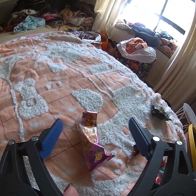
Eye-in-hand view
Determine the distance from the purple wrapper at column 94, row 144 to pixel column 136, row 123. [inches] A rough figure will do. ~2 in
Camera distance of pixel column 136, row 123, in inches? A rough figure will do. ~4 in
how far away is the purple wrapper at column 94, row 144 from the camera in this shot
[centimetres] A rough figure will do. ~9 cm
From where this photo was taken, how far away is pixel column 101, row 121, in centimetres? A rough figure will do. ~14 cm
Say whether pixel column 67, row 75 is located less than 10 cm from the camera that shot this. No
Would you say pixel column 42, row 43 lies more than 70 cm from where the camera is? No
